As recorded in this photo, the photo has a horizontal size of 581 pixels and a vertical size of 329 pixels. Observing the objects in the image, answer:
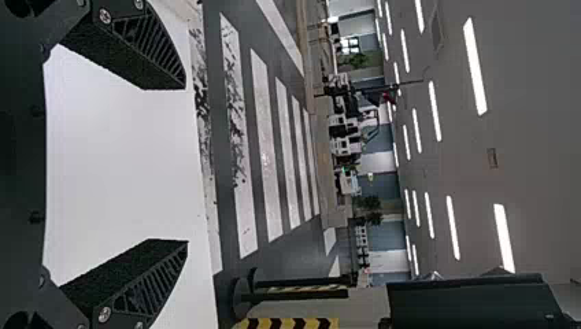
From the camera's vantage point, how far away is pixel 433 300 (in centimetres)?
144.6

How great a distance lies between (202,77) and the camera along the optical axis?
2.297 meters

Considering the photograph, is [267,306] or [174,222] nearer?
[174,222]

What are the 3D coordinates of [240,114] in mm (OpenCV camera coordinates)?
(-540, -482, 2945)

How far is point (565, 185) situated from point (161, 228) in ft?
10.108

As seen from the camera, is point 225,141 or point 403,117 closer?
point 225,141

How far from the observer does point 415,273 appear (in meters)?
11.730

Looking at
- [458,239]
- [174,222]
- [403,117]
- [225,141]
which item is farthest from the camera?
[403,117]

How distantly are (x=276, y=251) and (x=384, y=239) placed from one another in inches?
462.14

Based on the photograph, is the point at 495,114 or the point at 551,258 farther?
the point at 495,114

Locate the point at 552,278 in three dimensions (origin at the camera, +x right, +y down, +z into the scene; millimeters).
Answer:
(2388, 1073, 2738)

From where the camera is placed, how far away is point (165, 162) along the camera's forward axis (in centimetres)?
60.6

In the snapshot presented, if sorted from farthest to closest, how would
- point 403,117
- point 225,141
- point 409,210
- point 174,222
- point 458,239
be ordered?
point 409,210 > point 403,117 > point 458,239 > point 225,141 > point 174,222

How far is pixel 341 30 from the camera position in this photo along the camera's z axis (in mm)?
14286

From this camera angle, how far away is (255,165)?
3159mm

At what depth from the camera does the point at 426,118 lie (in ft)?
23.102

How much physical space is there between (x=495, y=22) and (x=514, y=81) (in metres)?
0.770

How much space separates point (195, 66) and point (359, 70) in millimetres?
13577

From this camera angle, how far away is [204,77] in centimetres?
234.5

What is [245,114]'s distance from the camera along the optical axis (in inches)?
121.18

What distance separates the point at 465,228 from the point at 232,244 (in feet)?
14.575

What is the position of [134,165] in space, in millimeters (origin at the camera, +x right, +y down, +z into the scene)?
(-285, 3, 527)

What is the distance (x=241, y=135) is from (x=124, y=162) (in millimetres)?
2426
